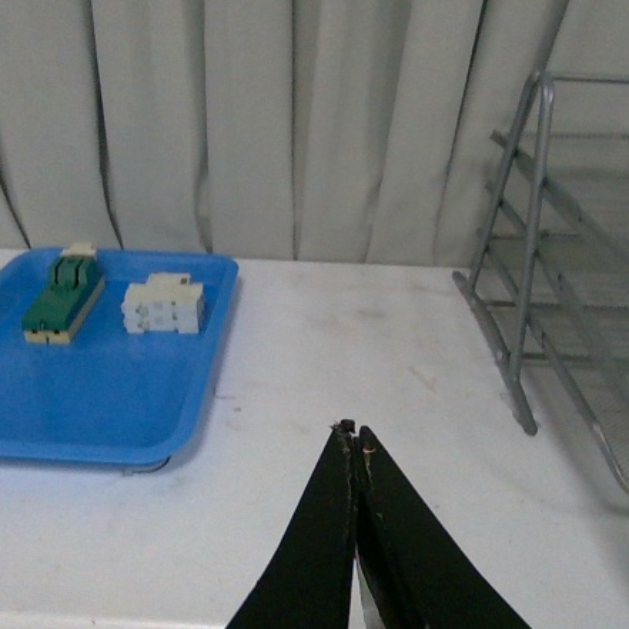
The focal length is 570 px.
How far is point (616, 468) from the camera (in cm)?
38.6
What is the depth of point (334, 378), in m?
0.530
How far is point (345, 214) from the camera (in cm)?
67.9
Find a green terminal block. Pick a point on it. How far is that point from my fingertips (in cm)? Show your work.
Where the fingertips would meet: at (342, 425), depth ≈ 10.2 cm
Green terminal block: at (53, 321), depth ≈ 55.3 cm
Forward = object depth - fingertip depth = 55.3 - 10.2 = 45.1 cm
Right of the fingertips ≈ -24.1 cm
Down from the fingertips ≈ -0.5 cm
Straight-line distance = √(forward² + right² + down²) = √(45.1² + (-24.1)² + (-0.5)²) = 51.1 cm
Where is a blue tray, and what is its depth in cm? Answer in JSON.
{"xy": [139, 411], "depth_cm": 48.5}
